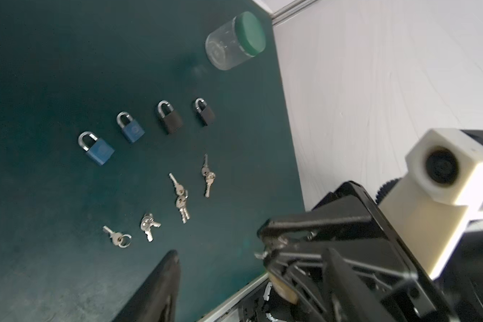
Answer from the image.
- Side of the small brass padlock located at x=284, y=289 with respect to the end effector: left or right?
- Right.
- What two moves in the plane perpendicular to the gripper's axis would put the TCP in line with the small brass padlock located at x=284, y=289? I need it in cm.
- Right by 2.1 cm, down by 5.3 cm.
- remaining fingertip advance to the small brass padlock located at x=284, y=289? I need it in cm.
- 2.4 cm.
